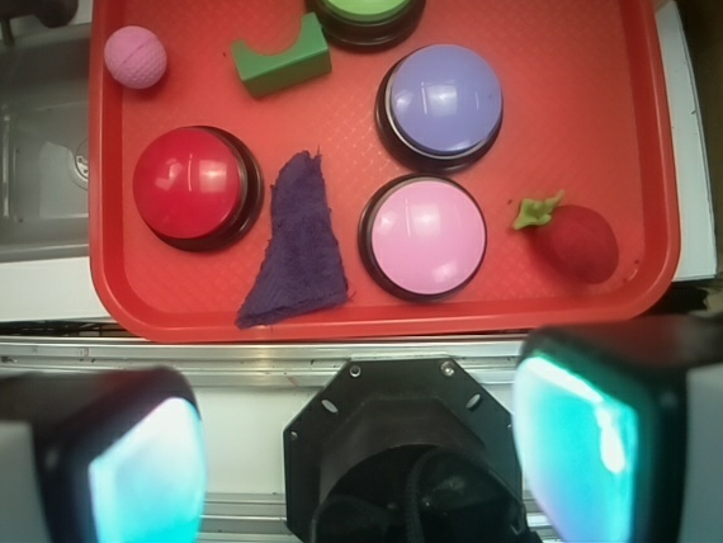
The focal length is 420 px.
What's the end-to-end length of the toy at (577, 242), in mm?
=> 69 mm
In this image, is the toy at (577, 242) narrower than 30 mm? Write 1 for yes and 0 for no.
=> 0
